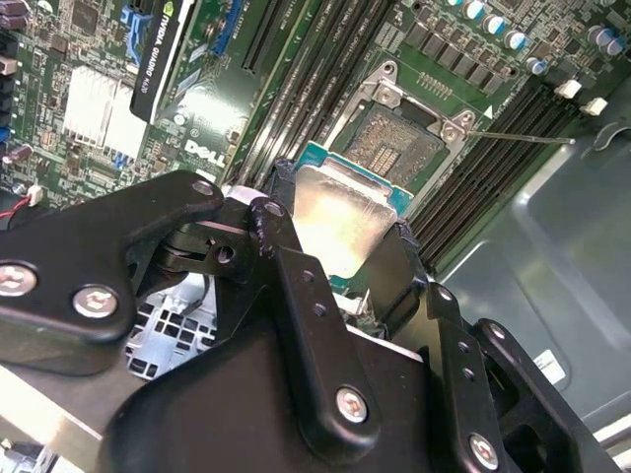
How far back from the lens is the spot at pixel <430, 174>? 0.250 m
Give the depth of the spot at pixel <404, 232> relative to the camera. 0.148 m
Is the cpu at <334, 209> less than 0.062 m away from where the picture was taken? nope
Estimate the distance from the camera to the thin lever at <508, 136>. 0.234 m
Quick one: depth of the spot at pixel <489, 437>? 0.071 m
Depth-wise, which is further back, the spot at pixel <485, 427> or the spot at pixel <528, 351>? the spot at pixel <528, 351>
